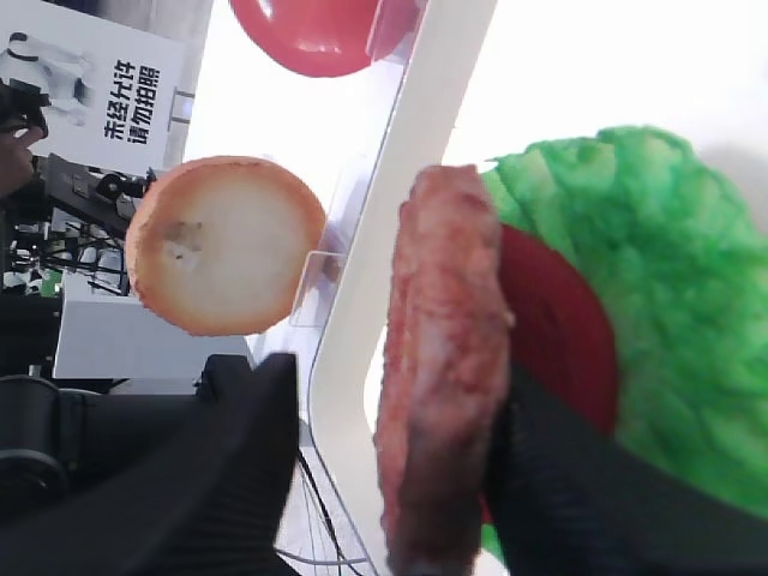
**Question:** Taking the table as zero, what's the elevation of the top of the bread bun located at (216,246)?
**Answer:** 95 millimetres

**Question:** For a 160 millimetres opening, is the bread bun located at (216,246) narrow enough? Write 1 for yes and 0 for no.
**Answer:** 1

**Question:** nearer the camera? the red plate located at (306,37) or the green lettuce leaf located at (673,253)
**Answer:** the green lettuce leaf

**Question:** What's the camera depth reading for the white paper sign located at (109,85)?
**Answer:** 2604 millimetres

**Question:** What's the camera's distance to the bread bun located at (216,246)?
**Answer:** 278 millimetres

